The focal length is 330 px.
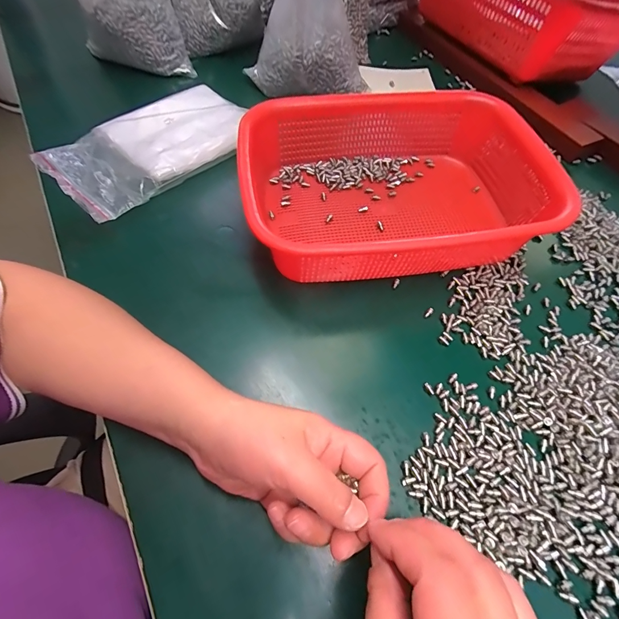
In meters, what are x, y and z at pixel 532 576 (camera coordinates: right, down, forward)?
(0.140, 0.167, 0.209)

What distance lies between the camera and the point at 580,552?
216 millimetres

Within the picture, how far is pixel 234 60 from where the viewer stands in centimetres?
53.4

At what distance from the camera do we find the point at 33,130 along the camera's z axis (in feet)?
2.135

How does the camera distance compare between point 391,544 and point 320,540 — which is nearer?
point 391,544

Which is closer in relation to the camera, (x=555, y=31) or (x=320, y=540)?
(x=320, y=540)

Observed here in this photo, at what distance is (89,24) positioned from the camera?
1.454 feet

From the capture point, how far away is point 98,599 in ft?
0.677

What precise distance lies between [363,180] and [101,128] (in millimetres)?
329

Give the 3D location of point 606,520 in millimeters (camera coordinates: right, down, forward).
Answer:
(201, 143, 226)

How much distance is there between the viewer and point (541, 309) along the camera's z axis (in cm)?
30.9

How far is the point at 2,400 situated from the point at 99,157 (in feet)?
0.966

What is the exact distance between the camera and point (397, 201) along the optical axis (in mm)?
366

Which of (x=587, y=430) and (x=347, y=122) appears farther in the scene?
(x=347, y=122)

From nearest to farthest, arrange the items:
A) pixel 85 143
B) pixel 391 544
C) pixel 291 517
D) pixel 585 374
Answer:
1. pixel 391 544
2. pixel 291 517
3. pixel 585 374
4. pixel 85 143

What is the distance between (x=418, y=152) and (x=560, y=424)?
32.0 cm

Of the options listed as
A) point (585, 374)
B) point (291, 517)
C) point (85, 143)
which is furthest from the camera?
point (85, 143)

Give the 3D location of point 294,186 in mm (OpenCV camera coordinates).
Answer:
(-16, -137, 373)

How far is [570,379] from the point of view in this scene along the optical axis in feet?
0.879

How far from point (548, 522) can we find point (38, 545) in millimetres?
319

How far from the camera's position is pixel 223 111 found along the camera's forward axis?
419 millimetres

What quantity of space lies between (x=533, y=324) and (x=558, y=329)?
0.020 metres

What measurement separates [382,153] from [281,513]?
0.382 metres
